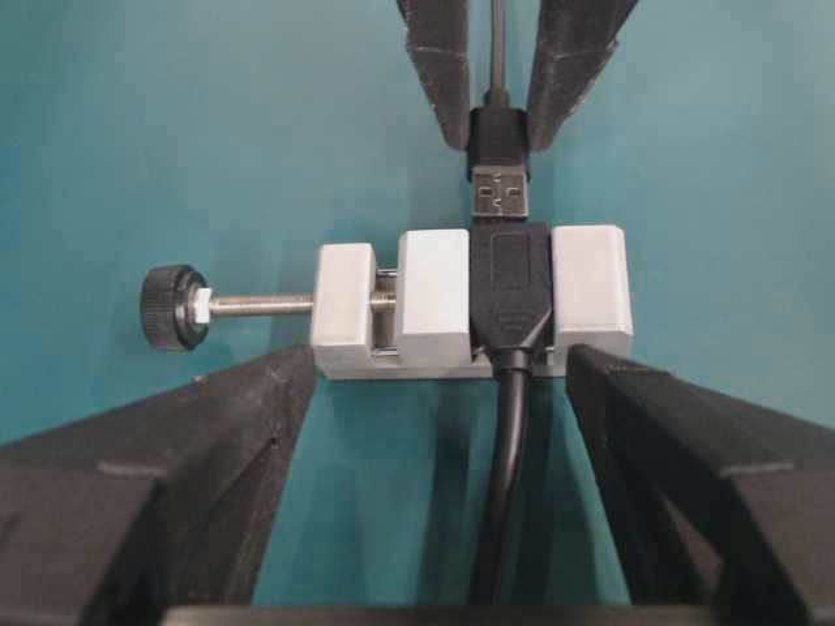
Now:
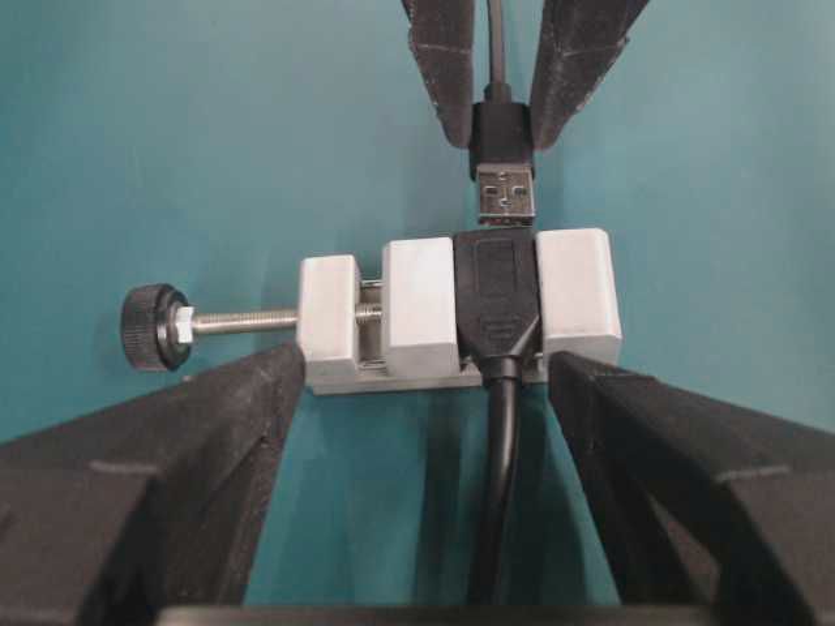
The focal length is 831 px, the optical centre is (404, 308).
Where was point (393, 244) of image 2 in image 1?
[409, 234]
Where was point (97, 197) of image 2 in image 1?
[121, 178]
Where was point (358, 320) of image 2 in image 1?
[372, 307]
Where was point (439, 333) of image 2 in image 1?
[451, 323]
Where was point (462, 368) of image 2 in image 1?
[473, 358]
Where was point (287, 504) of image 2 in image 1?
[297, 485]
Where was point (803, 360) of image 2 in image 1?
[814, 363]
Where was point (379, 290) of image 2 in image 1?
[394, 279]
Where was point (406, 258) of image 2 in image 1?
[422, 249]
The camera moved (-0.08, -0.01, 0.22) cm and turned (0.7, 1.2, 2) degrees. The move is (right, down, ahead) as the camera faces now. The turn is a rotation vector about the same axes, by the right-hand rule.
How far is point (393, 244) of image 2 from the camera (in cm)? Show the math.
Match in image 1: (409, 234)
Lens distortion: small
Corrected for the turn = (409, 234) rotated by (-0.7, -1.2, -2) degrees = (389, 244)
Disparity in x = 389 − 393 = -4 px, too small to triangulate
Depth ≈ 16.5 cm
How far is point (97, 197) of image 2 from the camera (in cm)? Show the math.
Match in image 1: (121, 178)
Lens distortion: small
Corrected for the turn = (121, 178) rotated by (-0.7, -1.2, -2) degrees = (98, 198)
Disparity in x = 98 − 97 = 1 px, too small to triangulate
Depth ≈ 21.3 cm
